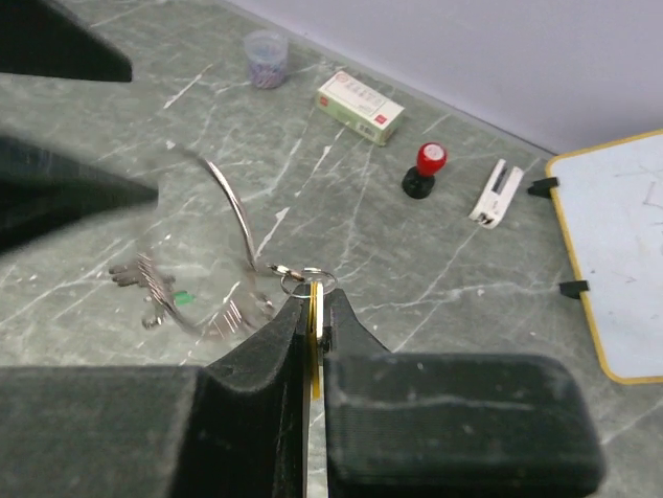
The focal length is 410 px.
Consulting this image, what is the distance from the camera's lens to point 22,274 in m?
0.448

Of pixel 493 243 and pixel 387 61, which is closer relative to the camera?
pixel 493 243

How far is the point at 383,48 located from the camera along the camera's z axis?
62.9 cm

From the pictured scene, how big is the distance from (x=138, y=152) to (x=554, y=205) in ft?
1.802

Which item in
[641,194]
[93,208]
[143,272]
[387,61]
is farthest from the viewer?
[387,61]

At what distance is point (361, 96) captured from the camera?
56.5 centimetres

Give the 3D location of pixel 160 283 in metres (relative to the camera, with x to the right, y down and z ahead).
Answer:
(-0.191, 0.038, 0.462)

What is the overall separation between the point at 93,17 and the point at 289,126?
357 mm

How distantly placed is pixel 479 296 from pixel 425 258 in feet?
0.261

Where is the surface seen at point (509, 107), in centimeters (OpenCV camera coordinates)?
(26.8, -21.3, 60.8)

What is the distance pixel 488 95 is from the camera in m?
0.609

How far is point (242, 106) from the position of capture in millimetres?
581

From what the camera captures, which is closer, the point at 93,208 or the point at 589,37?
the point at 93,208

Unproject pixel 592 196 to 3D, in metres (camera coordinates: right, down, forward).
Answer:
(0.336, -0.068, 0.518)

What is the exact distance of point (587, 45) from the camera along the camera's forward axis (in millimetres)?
489

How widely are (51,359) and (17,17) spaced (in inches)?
13.81

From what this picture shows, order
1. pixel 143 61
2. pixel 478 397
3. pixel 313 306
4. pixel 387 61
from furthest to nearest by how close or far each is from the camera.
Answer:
pixel 387 61 > pixel 143 61 > pixel 313 306 > pixel 478 397

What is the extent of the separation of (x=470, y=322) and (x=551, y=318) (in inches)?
4.20

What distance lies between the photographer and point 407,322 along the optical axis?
0.473m

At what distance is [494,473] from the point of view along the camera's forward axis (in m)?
0.030

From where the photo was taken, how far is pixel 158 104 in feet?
1.858

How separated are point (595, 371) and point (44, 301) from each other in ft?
2.040

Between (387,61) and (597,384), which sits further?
(387,61)
